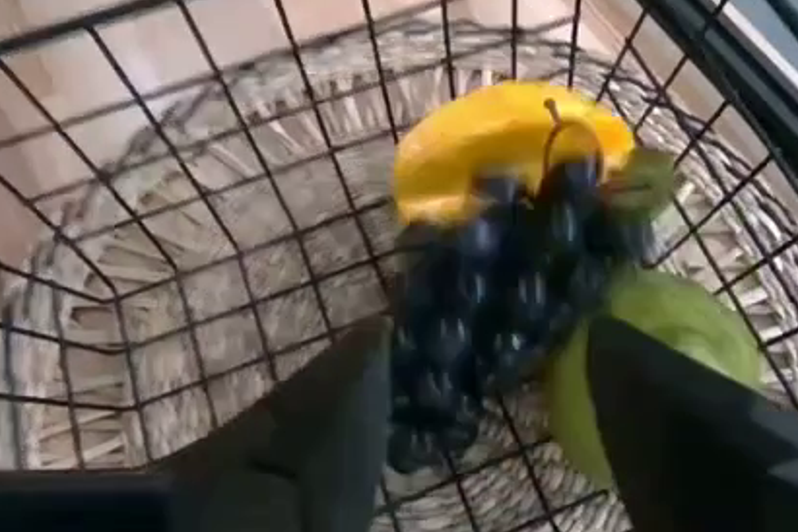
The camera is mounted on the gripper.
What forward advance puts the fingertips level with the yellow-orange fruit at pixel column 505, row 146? 13.4 centimeters in the pointing direction.
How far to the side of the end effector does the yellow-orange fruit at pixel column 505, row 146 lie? Roughly 1.4 centimeters right for the yellow-orange fruit at pixel column 505, row 146.
